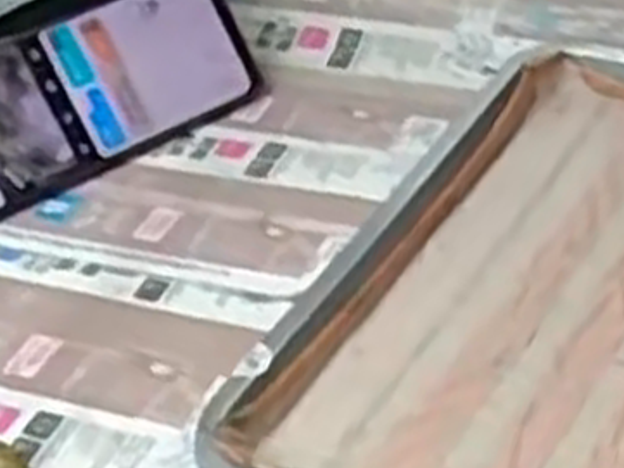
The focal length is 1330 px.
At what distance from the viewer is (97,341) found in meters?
0.612

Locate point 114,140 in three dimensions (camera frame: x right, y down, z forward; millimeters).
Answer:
(-96, -47, 694)

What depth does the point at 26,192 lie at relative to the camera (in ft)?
2.252

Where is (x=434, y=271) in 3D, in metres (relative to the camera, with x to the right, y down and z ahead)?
(0.055, 0.017, 0.596)

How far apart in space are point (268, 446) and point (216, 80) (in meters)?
0.244

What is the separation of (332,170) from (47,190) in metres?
0.139

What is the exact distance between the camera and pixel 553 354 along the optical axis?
55.5cm

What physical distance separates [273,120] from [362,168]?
0.071 m

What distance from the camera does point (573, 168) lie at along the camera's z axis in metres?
0.630

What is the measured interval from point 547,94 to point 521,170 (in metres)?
0.051

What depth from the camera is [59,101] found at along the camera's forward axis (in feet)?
2.249

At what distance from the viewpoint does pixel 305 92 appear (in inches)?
28.24

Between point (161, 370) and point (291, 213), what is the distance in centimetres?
10.3

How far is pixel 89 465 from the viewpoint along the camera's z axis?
1.838ft

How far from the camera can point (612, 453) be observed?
50.6 cm

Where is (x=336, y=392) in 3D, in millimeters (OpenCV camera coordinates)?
(11, 64, 549)

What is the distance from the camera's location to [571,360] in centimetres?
54.8
